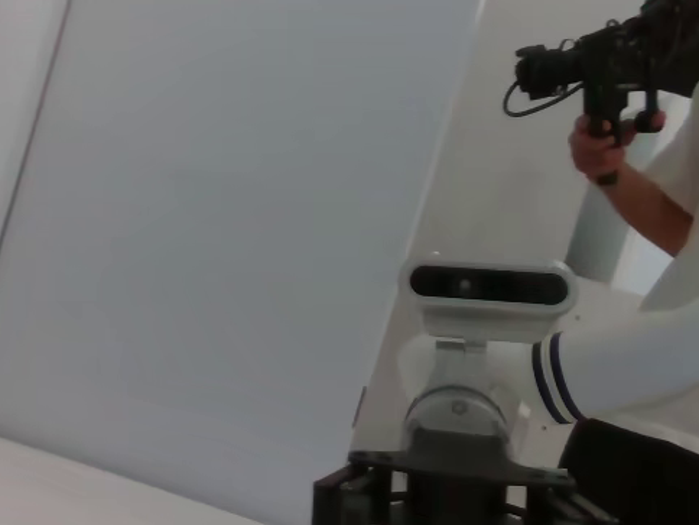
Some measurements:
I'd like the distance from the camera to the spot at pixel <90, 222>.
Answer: 84.7 cm.
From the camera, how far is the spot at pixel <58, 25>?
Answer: 85.4 cm.
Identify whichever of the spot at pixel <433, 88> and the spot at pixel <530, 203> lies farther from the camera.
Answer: The spot at pixel <530, 203>.
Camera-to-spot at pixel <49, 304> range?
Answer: 84.9 cm.
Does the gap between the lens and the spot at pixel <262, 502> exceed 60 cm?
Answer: Yes.
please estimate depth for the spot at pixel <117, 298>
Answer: 84.9 cm.
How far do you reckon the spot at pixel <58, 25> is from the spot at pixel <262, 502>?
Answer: 50.7 cm.
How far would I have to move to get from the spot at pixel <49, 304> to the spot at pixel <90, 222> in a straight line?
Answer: 9.0 cm.
